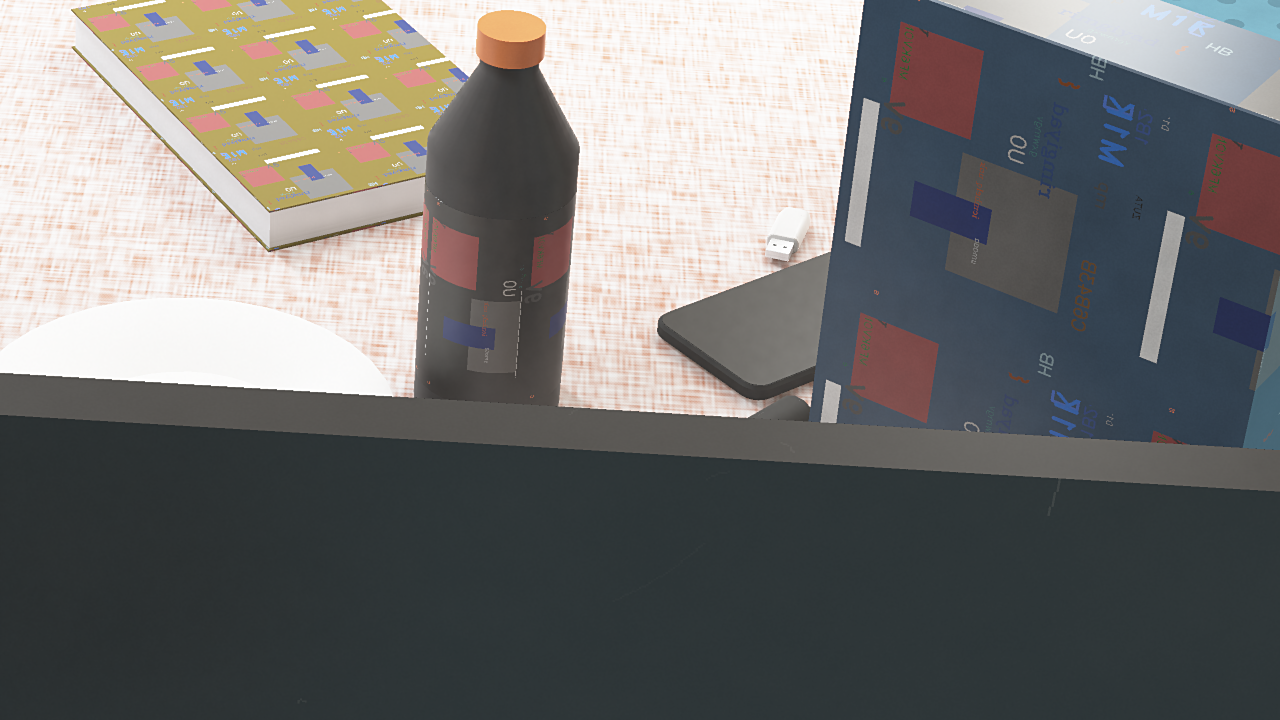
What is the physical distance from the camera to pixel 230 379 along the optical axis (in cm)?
153.8

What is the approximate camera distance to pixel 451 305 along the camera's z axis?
1.492 meters

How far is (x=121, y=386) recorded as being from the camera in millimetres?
895

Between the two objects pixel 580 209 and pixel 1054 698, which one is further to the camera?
pixel 580 209

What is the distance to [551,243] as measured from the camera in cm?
148.0

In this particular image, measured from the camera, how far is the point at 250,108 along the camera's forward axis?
1.713 meters

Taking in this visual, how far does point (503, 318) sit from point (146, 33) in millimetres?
379

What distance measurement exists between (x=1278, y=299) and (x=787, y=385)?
37.9cm

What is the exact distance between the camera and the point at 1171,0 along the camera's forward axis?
3.755 metres

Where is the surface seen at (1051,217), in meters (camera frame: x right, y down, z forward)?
(0.155, -0.054, 1.267)

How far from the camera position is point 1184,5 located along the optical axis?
3747mm

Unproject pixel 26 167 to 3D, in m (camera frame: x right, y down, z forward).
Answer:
(-0.309, -0.097, 1.691)

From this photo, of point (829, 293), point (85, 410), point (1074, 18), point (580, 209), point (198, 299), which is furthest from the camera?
point (580, 209)

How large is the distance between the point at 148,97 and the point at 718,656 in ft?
2.876

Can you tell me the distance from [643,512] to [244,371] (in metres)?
0.668

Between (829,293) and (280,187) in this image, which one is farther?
(280,187)

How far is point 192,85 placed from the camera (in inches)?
68.07
